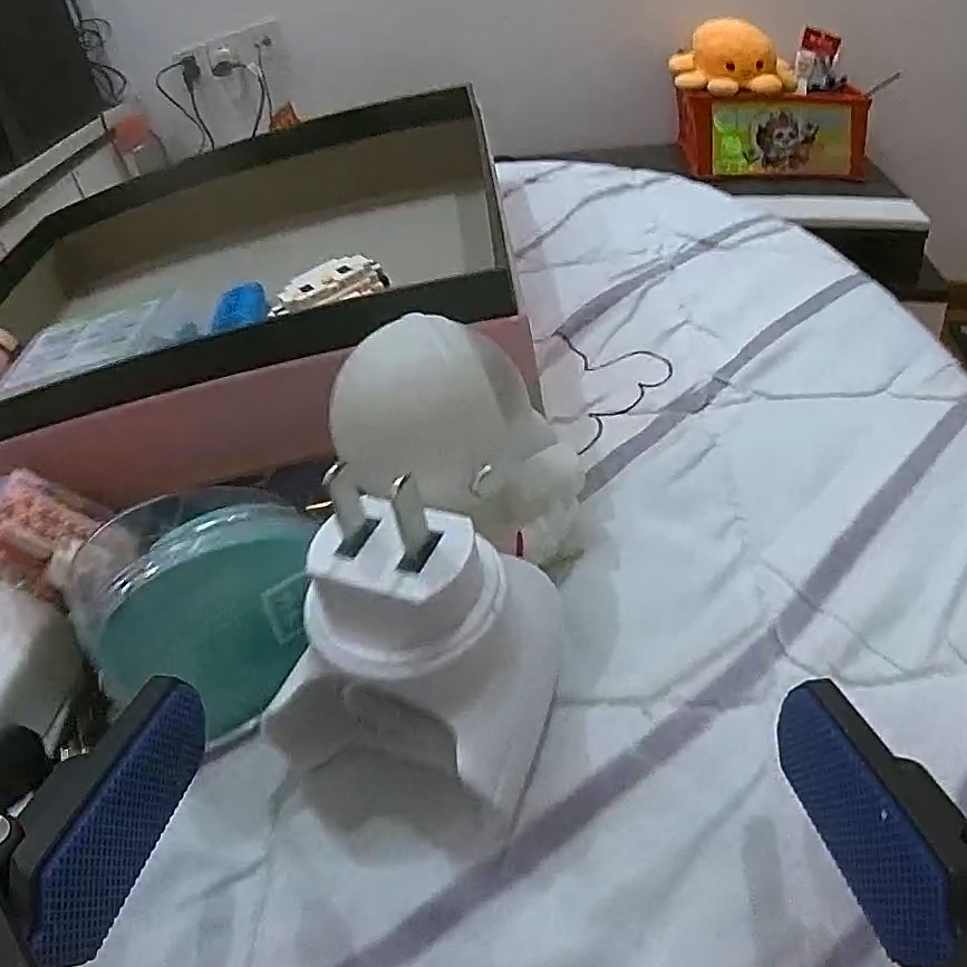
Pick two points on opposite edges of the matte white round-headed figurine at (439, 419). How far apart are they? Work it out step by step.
Physical size: about 6.4 cm
Edges: (337, 376), (583, 479)
Size in the image = sqrt((583 - 337)^2 + (479 - 376)^2) = 267 px
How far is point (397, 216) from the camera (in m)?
0.335
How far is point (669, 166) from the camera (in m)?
1.099
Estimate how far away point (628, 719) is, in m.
0.137
